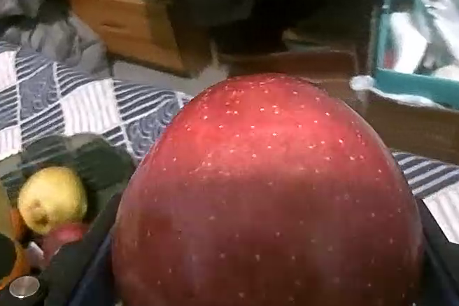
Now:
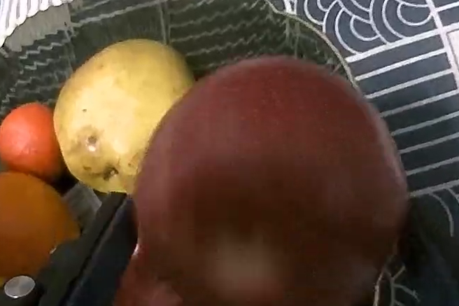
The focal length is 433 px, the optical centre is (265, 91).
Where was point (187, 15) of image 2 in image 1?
[80, 156]
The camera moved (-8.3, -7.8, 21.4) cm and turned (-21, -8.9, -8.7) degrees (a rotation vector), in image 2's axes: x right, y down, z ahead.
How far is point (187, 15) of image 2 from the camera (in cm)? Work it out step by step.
In image 1: (80, 156)
Lens distortion: too large to triangulate
Depth by eye: about 24.1 cm
